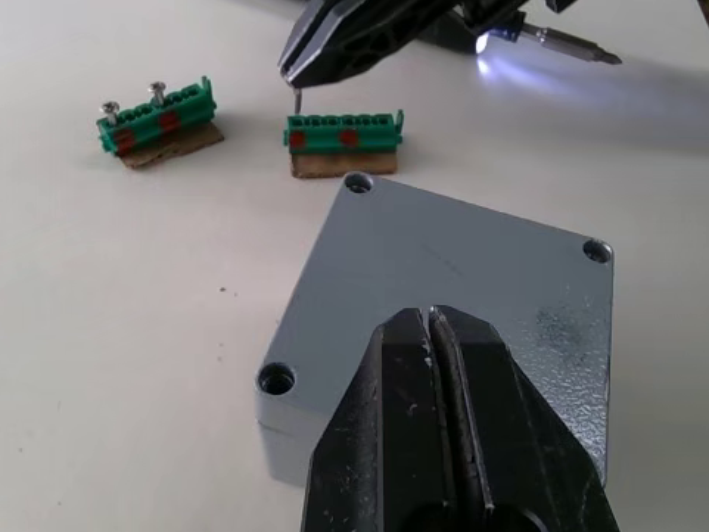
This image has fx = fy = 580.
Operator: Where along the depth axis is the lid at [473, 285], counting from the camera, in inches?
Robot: 5.7 in.
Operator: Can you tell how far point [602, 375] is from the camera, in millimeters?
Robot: 126 mm.
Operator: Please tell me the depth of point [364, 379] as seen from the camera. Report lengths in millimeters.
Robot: 74 mm.
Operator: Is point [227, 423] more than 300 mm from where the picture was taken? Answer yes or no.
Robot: No.
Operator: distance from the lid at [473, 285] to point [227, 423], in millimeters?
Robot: 86 mm.
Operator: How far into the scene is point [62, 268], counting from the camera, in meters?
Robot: 0.204 m.
